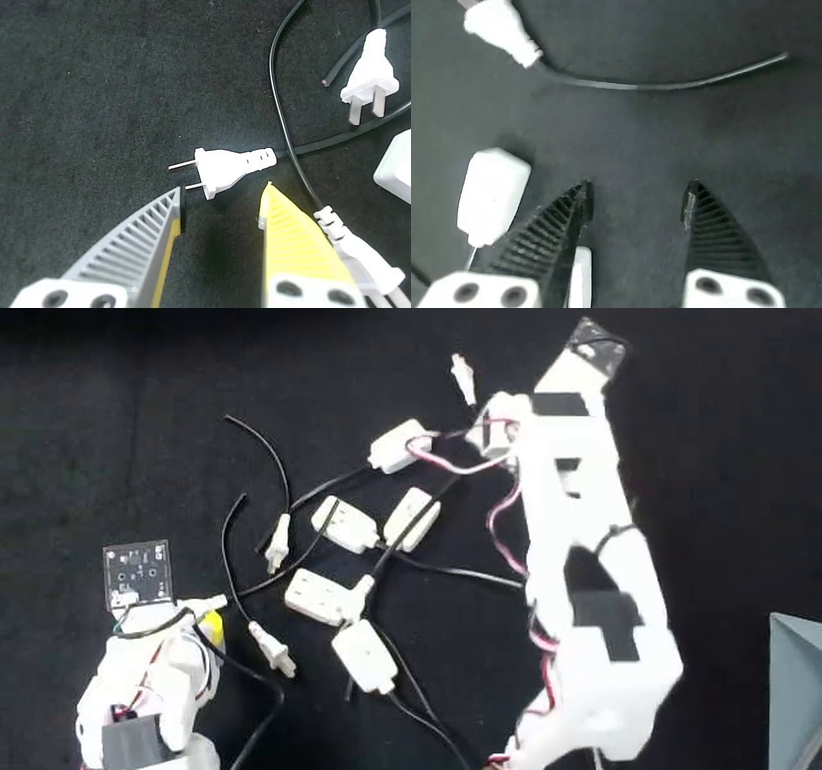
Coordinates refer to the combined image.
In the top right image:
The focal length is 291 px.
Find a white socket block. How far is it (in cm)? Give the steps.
Pixel: (493, 196)
Opposite edges: (462, 189), (517, 209)
Apparent size = √((517 − 462)² + (209 − 189)²) = 59 px
Actual size ≈ 3.3 cm
Depth = focal length × actual size ÷ apparent size = 291 × 3.3 ÷ 59 = 16.3 cm
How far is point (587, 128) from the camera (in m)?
0.165
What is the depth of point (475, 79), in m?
0.178
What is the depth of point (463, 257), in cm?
21.0
